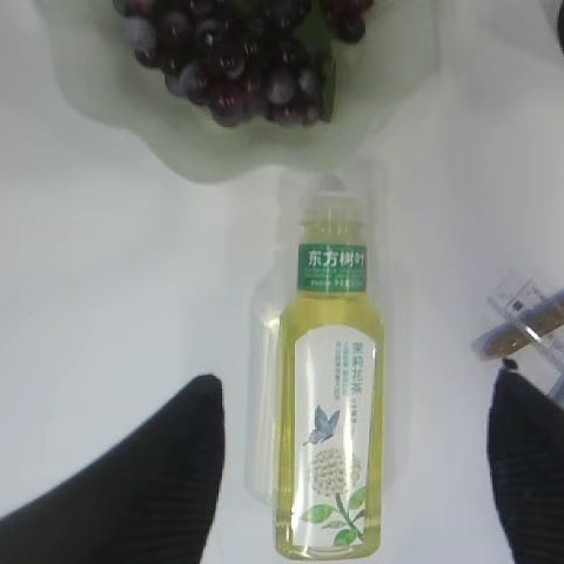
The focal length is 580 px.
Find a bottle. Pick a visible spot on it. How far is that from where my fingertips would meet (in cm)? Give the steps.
Where the fingertips would meet: pixel (358, 414), depth ≈ 12.0 cm
Bottle: pixel (329, 431), depth ≈ 30.8 cm
Forward = object depth - fingertip depth = 30.8 - 12.0 = 18.8 cm
Right of the fingertips ≈ -1.2 cm
Down from the fingertips ≈ 5.8 cm
Distance = sqrt(forward^2 + right^2 + down^2) = sqrt(18.8^2 + (-1.2)^2 + 5.8^2) = 19.7 cm
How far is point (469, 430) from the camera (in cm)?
38.3
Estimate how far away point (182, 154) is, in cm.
32.0
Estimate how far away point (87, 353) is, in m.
0.350
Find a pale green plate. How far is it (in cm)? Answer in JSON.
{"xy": [105, 85], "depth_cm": 32.0}
